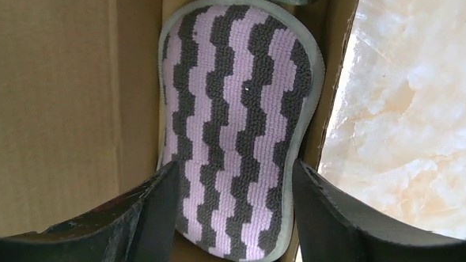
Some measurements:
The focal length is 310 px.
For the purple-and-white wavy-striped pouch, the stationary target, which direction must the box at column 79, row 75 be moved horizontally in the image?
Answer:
right
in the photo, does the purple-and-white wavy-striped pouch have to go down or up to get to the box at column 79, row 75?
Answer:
up
